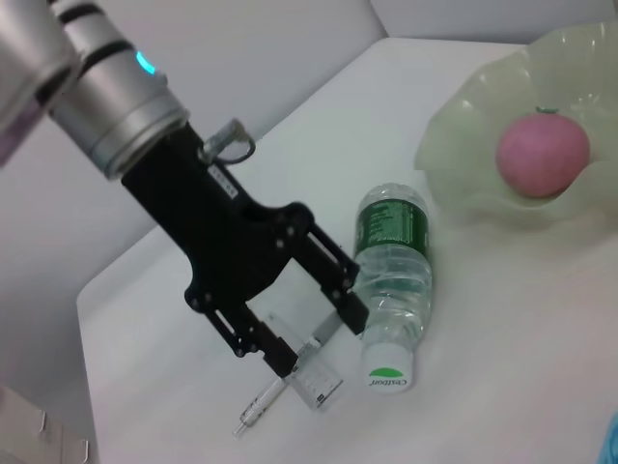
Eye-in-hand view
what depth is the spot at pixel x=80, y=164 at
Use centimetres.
Roughly 79.8 centimetres from the viewpoint.
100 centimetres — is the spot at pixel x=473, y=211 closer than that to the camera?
Yes.
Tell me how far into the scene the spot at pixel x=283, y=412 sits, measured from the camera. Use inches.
That's 17.3 inches.
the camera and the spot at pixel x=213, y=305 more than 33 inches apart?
No.
